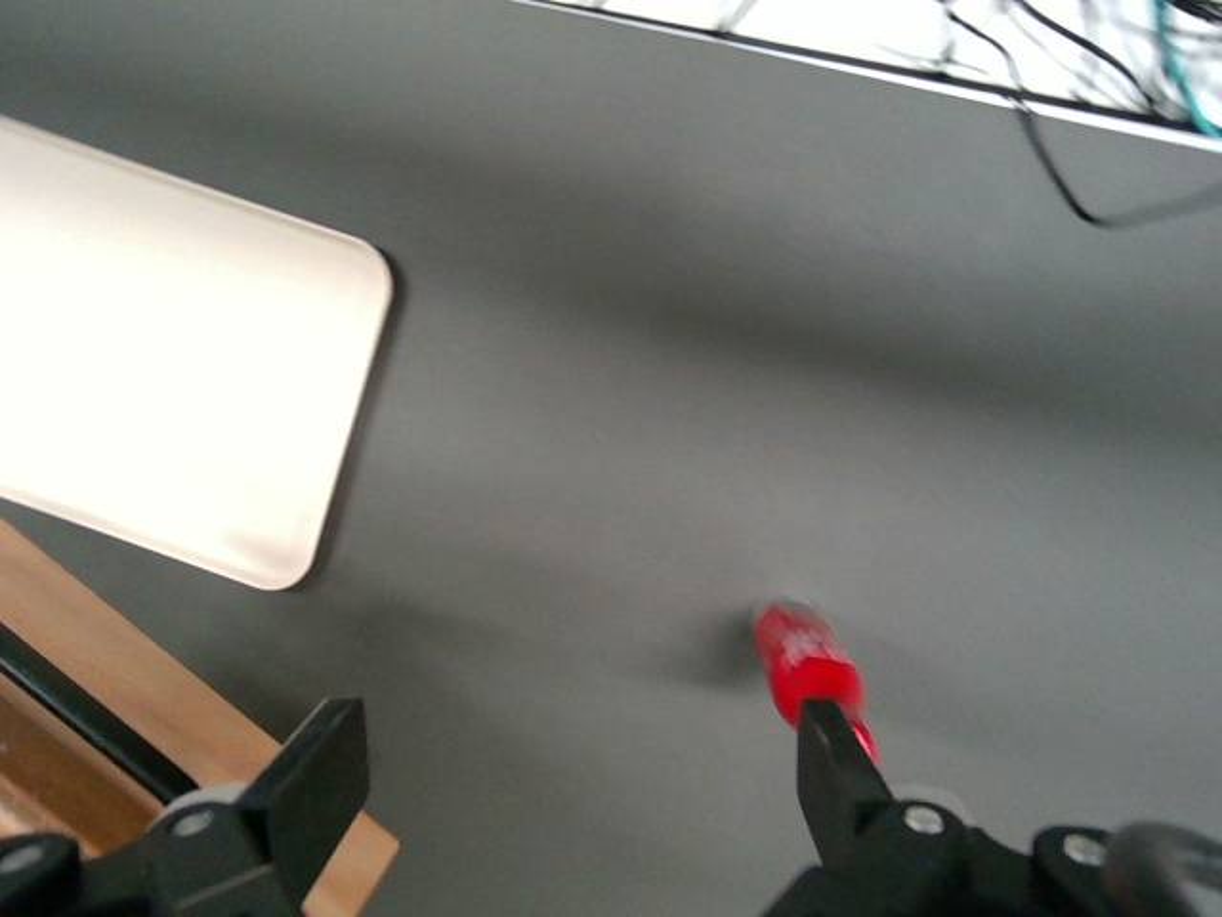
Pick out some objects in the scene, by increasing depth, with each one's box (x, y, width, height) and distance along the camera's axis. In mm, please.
1. red plastic bottle: [754, 600, 122, 158], 434 mm
2. white tray: [0, 118, 393, 470], 548 mm

